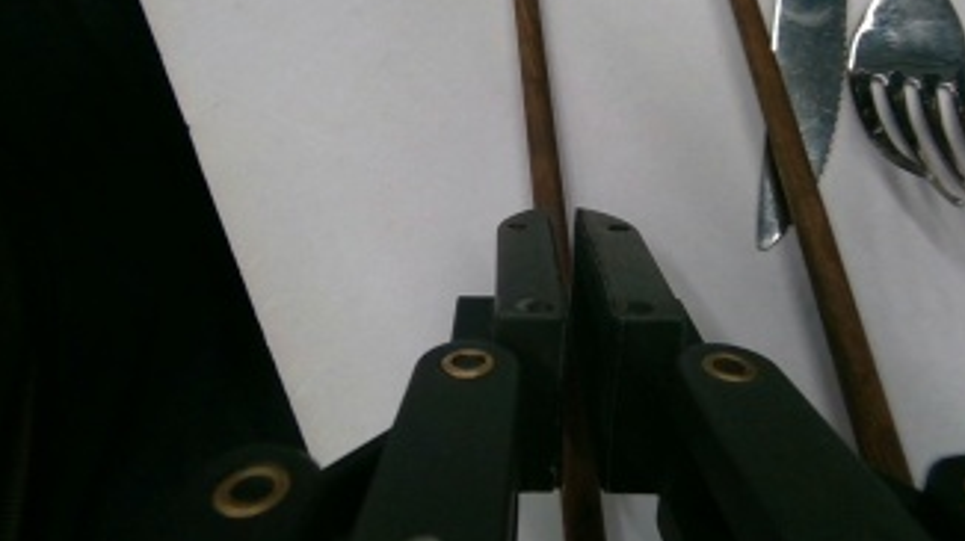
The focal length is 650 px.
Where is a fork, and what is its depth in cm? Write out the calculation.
Pixel: (910, 48)
Opposite edges: (851, 68), (962, 37)
Size in pixels = √((962 − 851)² + (68 − 37)²) = 115 px
True size ≈ 2.4 cm
Distance = focal length × true size / size in pixels = 650 × 2.4 / 115 = 13.6 cm
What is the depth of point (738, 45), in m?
0.142
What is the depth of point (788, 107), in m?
0.131
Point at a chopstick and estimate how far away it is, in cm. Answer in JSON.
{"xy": [874, 427], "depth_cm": 10.6}
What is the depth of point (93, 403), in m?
0.208
